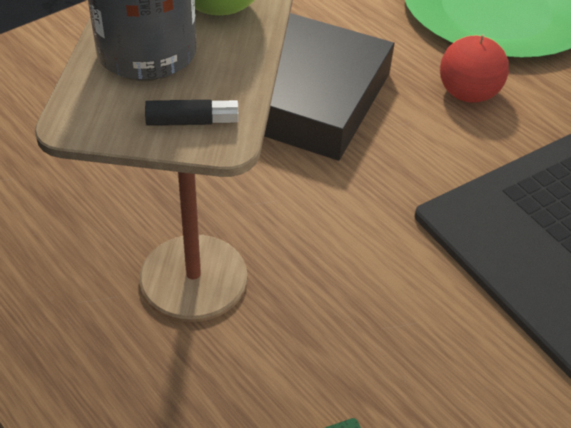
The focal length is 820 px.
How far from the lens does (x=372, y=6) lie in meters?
0.990

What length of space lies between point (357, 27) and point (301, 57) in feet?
0.472

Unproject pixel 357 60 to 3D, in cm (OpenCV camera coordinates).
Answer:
(7.4, -15.8, 84.6)

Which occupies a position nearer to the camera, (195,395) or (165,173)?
(195,395)

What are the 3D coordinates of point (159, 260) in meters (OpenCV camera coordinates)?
(-0.108, 0.040, 0.702)

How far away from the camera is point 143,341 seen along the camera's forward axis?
0.656 metres

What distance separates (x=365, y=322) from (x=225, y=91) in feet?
0.865

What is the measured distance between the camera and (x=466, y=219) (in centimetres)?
74.3

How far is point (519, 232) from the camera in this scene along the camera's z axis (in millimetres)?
735

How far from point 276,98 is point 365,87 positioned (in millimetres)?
91

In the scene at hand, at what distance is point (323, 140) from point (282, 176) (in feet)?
0.177

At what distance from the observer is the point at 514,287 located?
69.2cm

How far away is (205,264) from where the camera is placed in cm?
70.1

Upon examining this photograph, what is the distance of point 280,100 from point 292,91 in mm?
18

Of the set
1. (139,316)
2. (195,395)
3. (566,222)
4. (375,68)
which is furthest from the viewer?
(375,68)

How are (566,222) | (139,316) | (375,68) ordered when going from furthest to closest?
(375,68) → (566,222) → (139,316)

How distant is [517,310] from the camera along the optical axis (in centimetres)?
67.6

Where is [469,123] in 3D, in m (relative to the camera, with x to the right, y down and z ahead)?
(0.191, -0.094, 0.851)

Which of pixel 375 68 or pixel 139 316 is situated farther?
pixel 375 68

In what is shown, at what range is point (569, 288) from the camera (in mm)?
694

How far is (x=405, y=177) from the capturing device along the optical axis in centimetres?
79.3

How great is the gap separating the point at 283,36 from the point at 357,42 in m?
0.344
